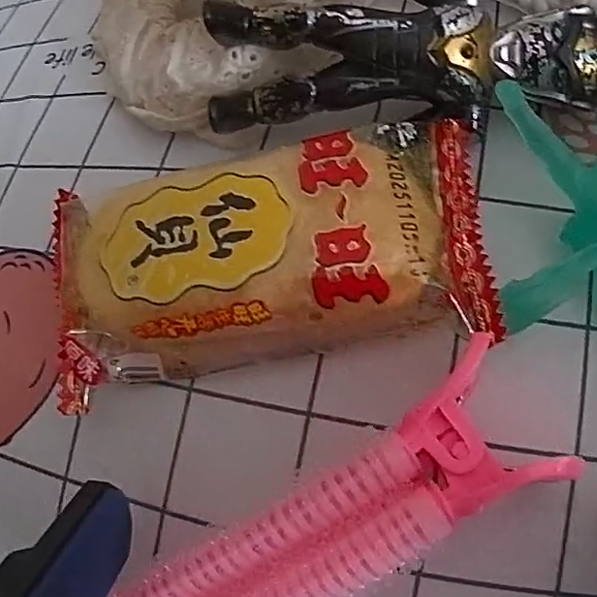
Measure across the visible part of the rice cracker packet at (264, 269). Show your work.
Actual span ≈ 4.3 cm
Edge pixels: (245, 157), (279, 356)
Span in the image = √((279 − 245)² + (356 − 157)²) = 202 px
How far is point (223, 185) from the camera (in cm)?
11.9
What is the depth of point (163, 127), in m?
0.159
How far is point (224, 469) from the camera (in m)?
0.128
